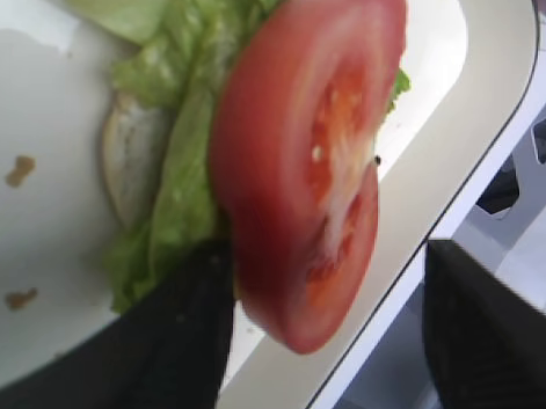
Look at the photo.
Prompt: Specify the displacement of the fingertips to the tomato slice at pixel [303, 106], resolved along the gripper's left-right, up-down and forward-back axes. Answer in a sentence.
Response: The gripper-frame move from the fingertips to the tomato slice is 5 millimetres to the left, 39 millimetres up and 0 millimetres back.

